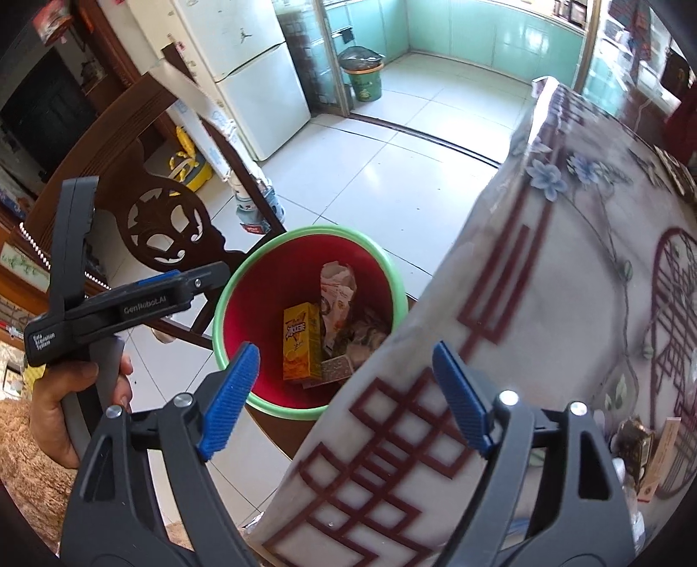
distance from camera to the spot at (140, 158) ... 308 millimetres
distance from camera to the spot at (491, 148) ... 1214 millimetres
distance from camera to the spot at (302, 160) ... 1411 millimetres
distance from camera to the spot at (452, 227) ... 1058 millimetres
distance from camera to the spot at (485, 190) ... 275 millimetres
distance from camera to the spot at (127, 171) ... 301 millimetres
